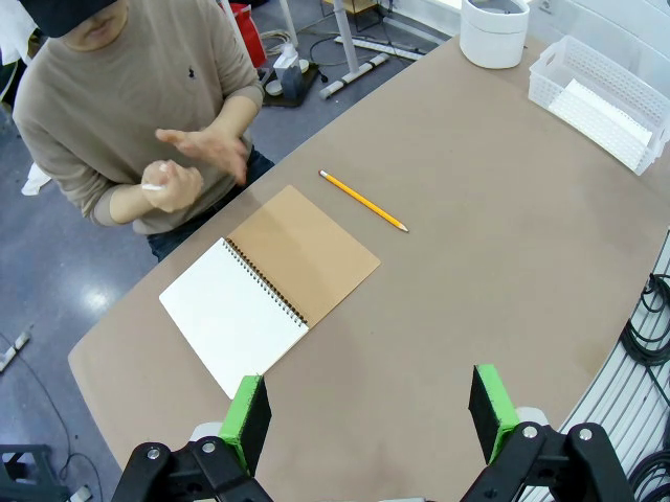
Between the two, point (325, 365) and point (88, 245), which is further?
point (88, 245)

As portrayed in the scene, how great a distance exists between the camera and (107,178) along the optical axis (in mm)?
606

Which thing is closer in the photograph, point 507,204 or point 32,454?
point 507,204

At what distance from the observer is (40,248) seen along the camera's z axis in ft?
6.006

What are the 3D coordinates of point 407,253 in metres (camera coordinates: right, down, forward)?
(0.105, -0.003, 0.530)

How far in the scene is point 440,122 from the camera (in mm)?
628

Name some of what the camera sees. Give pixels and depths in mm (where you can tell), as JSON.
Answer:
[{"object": "basket", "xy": [586, 63], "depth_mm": 610}, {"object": "notebook", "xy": [267, 293], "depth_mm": 531}, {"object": "small white wad", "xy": [154, 186]}, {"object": "pencil", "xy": [362, 201], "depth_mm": 575}]

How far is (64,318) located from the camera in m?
1.592

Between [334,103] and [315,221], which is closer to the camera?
[315,221]

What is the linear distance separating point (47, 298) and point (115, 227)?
58.4cm

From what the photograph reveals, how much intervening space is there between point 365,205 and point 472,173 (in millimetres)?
183

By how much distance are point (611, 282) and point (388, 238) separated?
35.1 centimetres

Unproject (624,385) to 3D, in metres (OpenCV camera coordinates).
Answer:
(0.516, 0.230, 0.502)

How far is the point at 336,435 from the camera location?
17.19 inches

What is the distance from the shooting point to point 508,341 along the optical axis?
452mm

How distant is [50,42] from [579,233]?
86.8 centimetres

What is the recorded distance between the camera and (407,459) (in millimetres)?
410

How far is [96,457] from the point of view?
1260 mm
